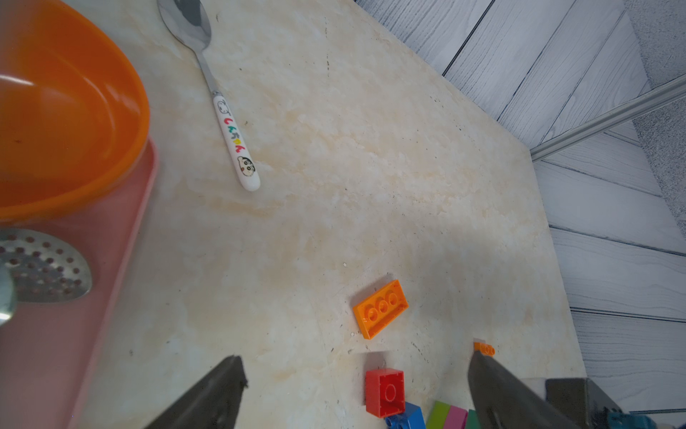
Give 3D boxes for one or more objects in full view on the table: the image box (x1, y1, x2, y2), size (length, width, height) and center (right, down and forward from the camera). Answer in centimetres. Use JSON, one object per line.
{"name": "red toy brick", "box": [365, 369, 405, 418], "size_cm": [3.5, 3.2, 2.4], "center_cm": [3.6, 15.2, 21.6]}

